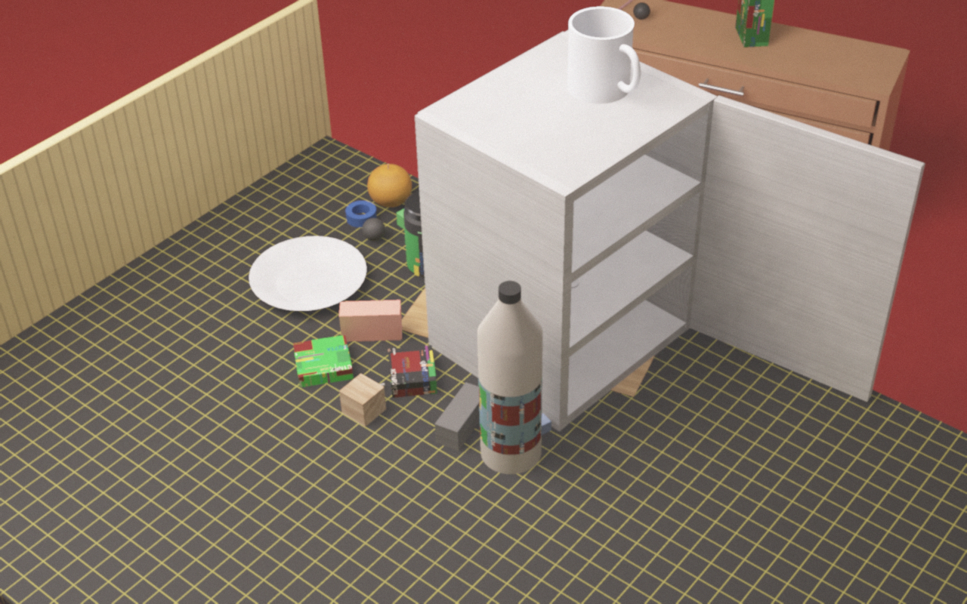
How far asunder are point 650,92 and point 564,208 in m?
0.28

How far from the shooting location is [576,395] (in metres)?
2.04

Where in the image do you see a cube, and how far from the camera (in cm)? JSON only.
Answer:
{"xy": [363, 400], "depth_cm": 200.0}

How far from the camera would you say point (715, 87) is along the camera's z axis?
3.24 m

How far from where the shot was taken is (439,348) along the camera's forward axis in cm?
214.0

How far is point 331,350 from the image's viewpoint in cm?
211.9

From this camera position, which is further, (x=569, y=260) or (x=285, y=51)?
(x=285, y=51)

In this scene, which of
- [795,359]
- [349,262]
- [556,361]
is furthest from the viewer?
[349,262]

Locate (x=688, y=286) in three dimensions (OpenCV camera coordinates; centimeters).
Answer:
(31.8, -2.4, 211.2)

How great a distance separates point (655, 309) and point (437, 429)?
43.8 centimetres

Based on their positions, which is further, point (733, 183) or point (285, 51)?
point (285, 51)

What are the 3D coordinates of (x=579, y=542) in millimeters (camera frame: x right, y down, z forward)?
(131, 327, 1851)

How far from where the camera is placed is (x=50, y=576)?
182.4 centimetres

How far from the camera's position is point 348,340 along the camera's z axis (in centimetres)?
216.5

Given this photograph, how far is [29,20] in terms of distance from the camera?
4.39m

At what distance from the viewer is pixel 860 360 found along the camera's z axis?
6.573 ft

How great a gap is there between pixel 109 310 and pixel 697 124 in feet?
3.29

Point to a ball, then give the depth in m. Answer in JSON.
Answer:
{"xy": [373, 229], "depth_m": 2.336}

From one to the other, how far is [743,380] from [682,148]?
0.38 metres
